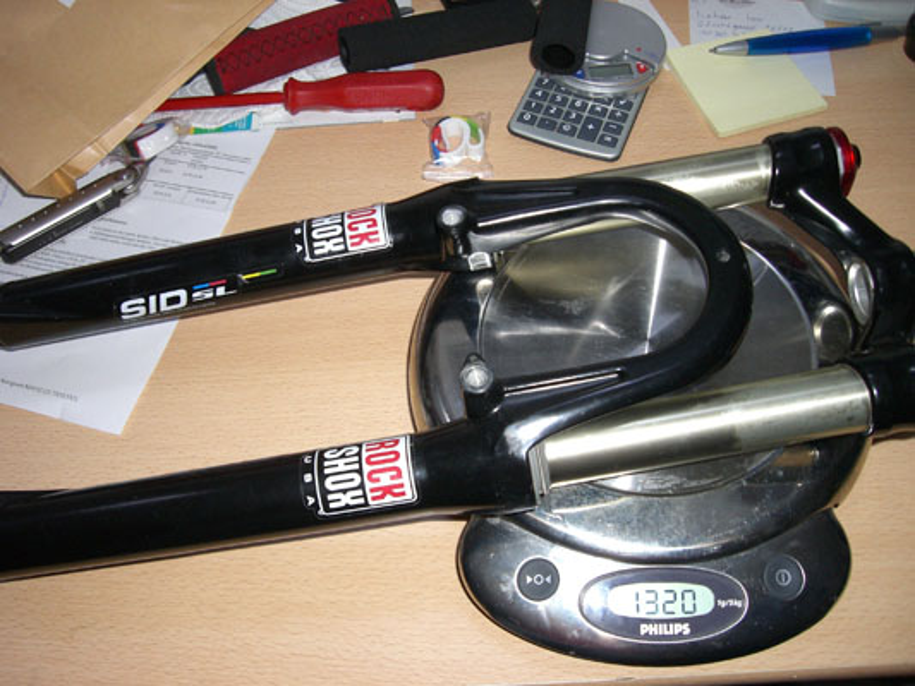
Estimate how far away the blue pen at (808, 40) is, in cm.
65.3
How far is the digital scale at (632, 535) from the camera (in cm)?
49.7
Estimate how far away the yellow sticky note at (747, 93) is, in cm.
64.5
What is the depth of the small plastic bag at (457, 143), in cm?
61.0
